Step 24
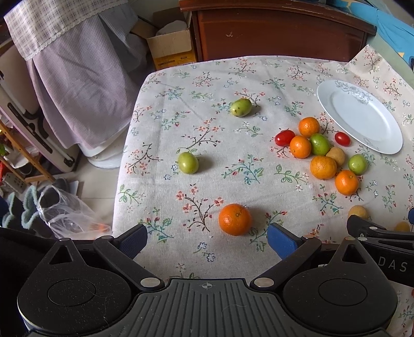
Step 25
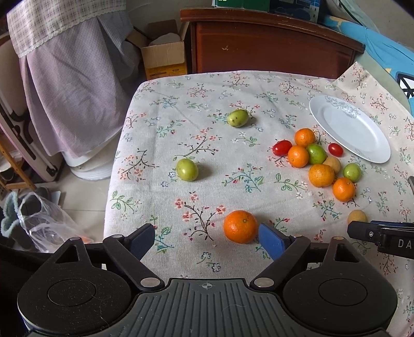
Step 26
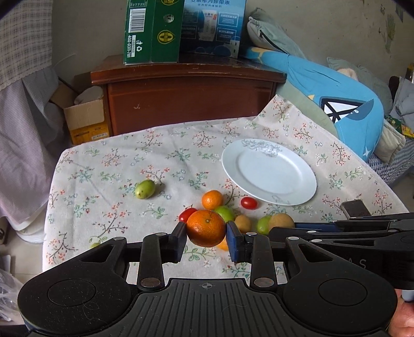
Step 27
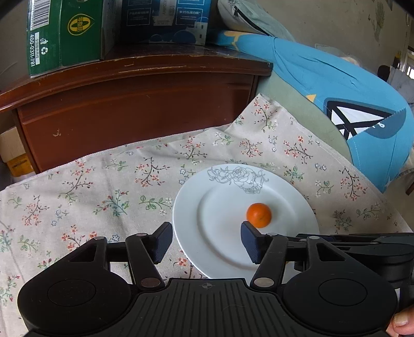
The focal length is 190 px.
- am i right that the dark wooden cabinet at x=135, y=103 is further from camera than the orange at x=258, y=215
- Yes.
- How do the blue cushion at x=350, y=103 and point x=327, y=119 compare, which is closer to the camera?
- The blue cushion at x=350, y=103.
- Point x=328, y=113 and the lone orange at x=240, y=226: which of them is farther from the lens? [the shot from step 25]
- Point x=328, y=113.
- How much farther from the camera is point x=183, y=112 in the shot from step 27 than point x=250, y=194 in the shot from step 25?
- 117 millimeters.
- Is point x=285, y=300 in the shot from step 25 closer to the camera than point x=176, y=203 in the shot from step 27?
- Yes.
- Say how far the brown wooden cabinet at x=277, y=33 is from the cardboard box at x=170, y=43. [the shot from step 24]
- 291 millimeters.
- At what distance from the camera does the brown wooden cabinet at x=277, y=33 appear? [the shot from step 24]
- 338 millimeters.
